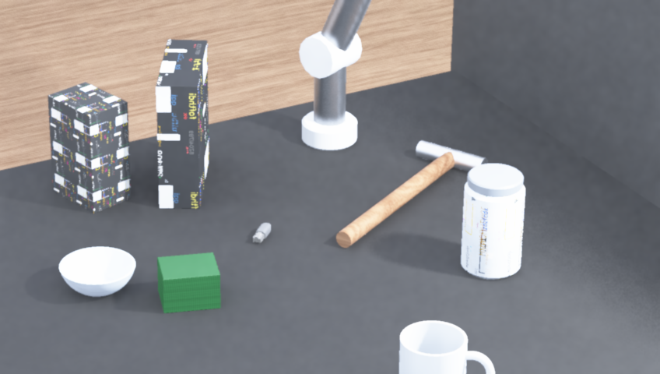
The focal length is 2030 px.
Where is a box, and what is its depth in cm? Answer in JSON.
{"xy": [188, 283], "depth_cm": 267.3}
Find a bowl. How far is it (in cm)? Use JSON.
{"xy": [97, 270], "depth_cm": 276.9}
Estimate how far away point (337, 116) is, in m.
3.12
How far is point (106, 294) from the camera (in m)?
2.71
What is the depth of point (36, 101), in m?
4.75
